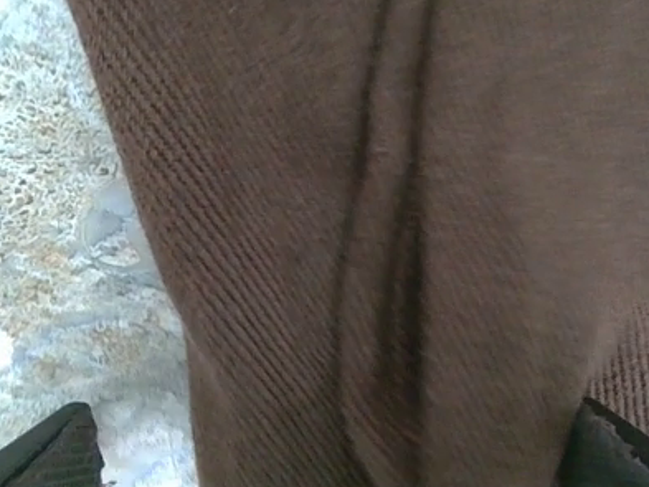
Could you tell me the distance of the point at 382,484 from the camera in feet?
0.301

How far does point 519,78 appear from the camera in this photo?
0.283 feet

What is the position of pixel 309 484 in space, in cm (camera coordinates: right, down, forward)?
(-0.2, 3.4, 9.1)

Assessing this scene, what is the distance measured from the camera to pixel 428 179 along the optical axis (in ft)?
0.283

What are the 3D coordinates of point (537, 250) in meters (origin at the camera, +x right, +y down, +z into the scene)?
(0.029, 0.001, 0.089)

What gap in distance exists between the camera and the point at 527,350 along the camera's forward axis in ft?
0.291

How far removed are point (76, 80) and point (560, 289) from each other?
71 millimetres

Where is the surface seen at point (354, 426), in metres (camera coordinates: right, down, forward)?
(0.004, 0.025, 0.091)

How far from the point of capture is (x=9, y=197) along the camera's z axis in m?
0.087

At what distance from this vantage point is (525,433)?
0.089 metres

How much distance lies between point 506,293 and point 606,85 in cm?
3.3

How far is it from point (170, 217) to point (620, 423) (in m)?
0.062

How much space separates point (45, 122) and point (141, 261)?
0.075 ft

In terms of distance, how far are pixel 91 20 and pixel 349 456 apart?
6.6 centimetres

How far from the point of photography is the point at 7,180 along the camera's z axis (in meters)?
0.086

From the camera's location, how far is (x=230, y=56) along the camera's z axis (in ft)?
0.255

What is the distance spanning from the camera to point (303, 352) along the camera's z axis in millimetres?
88

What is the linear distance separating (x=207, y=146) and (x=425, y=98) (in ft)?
0.096
